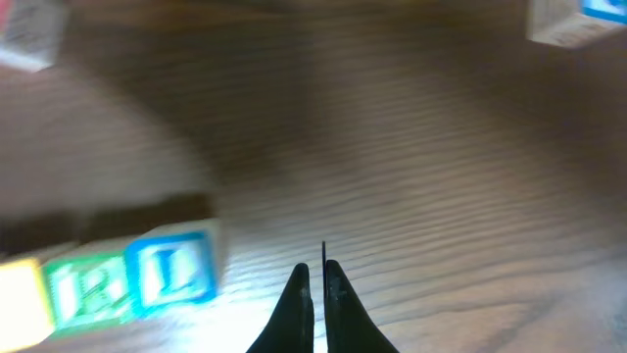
does point (371, 31) sit further than 10 centimeters away from the lens
[A] No
[B] Yes
B
How far away from the viewer does point (574, 141) sit?
[A] 174.5 centimeters
[B] 39.4 centimeters
[C] 82.9 centimeters
[D] 18.7 centimeters
D
What's the z-distance of point (472, 252) from the camera?
[A] 17.6 centimeters
[B] 9.8 centimeters
[C] 5.4 centimeters
A
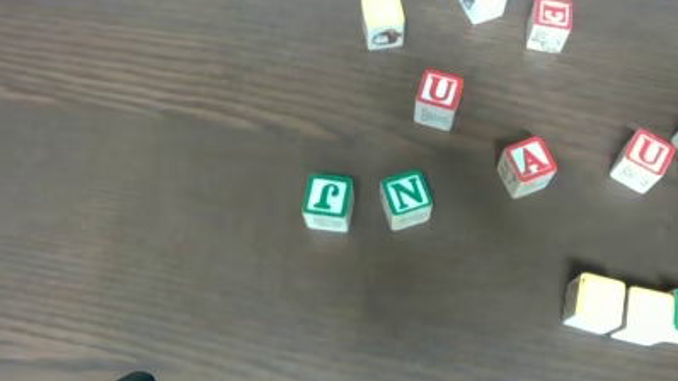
does point (607, 138) sit further than 80 centimeters away from the lens
[A] No
[B] Yes
A
How far away from the viewer does point (450, 128) sit?
[A] 73.6 centimeters
[B] 24.7 centimeters
[C] 14.3 centimeters
[D] 42.6 centimeters
D
What's the z-distance of point (564, 12) from the camera?
[A] 302.3 centimeters
[B] 81.8 centimeters
[C] 42.6 centimeters
[D] 157.3 centimeters
C
